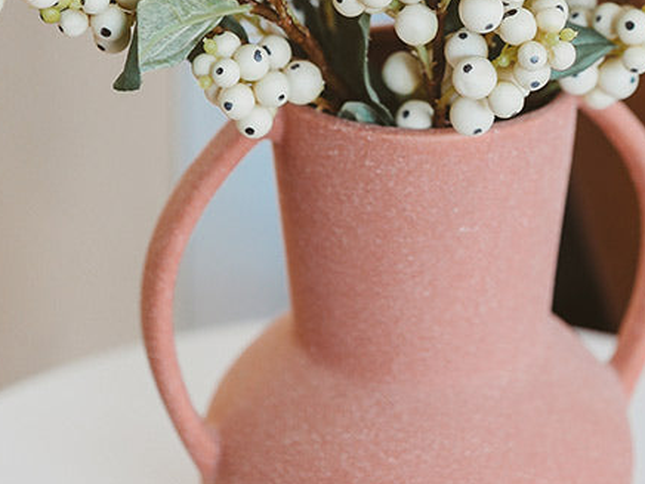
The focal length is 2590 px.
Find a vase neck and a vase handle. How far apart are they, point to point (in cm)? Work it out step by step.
Vase neck: pixel (420, 240), depth ≈ 92.3 cm
Vase handle: pixel (164, 283), depth ≈ 95.5 cm
Offset in the image plane ≈ 9.7 cm
Depth offset = 95.5 - 92.3 = 3.2 cm
Total distance = √(offset in the image plane² + depth offset²) = √(9.7² + 3.2²) = 10.2 cm
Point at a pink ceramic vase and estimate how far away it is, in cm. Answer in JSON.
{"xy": [414, 384], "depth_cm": 94.6}
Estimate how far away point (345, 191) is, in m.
0.920
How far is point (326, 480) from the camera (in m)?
0.935
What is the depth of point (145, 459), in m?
1.109
